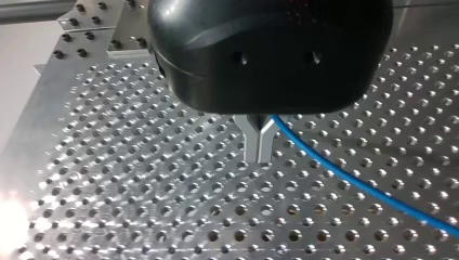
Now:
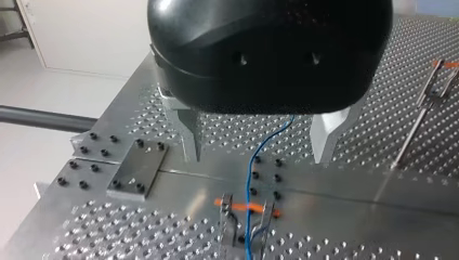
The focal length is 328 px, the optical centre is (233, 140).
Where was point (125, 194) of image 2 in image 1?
[127, 52]
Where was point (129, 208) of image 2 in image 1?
[135, 63]
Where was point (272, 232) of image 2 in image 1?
hidden
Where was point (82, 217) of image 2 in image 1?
[89, 80]
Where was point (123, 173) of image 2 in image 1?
[121, 35]
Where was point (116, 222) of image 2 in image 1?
[125, 78]
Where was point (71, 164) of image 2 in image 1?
[65, 36]
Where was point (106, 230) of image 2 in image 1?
[117, 87]
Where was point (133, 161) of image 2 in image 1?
[128, 21]
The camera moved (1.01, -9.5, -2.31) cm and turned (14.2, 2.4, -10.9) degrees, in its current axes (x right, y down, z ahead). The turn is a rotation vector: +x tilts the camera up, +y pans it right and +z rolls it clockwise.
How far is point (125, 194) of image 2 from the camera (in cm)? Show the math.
In image 1: (127, 52)
Lens distortion: small
Without the rotation = (127, 52) rotated by (-14.2, -2.4, 10.9) degrees = (127, 115)
Shift in y = 115 - 194 = -79 px
Pixels from centre = 115 - 140 = -25 px
Depth = (focal length * move down - pixels from centre * move ahead) / shift = (328 * (-9.5) - (-25) * (-2.31)) / (-79) = (-3116 - 57.75) / (-79) = -3173.75 / (-79) = 40.2 cm
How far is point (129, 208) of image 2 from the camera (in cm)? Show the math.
In image 1: (135, 63)
Lens distortion: small
Without the rotation = (135, 63) rotated by (-14.2, -2.4, 10.9) degrees = (132, 127)
Shift in y = 127 - 208 = -81 px
Pixels from centre = 127 - 140 = -13 px
Depth = (focal length * move down - pixels from centre * move ahead) / shift = (328 * (-9.5) - (-13) * (-2.31)) / (-81) = (-3116 - 30.03) / (-81) = -3146.03 / (-81) = 38.8 cm
